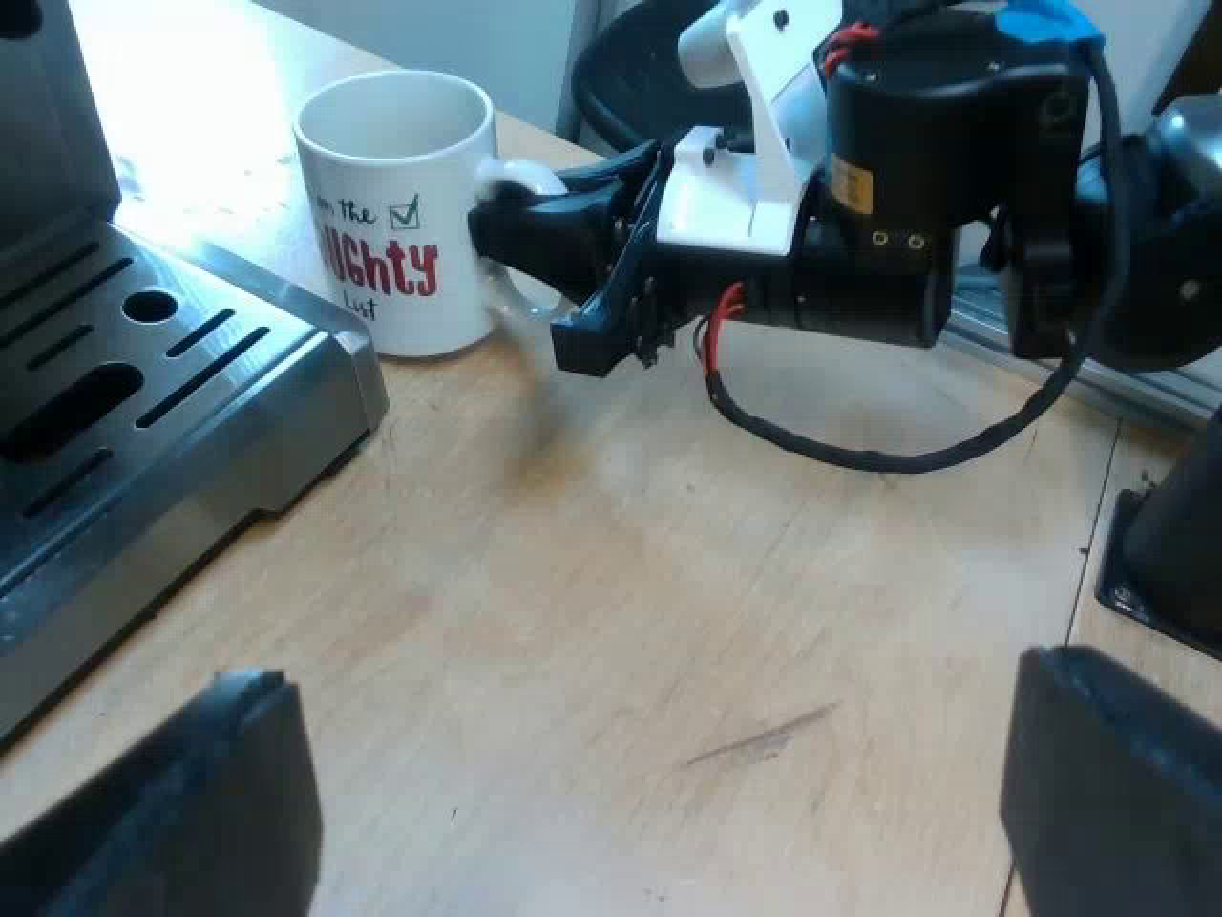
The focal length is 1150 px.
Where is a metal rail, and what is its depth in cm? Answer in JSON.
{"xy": [1100, 386], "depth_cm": 59.1}
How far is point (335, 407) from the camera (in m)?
0.439
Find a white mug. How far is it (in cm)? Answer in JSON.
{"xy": [392, 211], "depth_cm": 44.9}
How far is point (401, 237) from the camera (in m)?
0.459
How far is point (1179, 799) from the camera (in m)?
0.087
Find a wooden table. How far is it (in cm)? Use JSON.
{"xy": [669, 612], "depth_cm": 45.0}
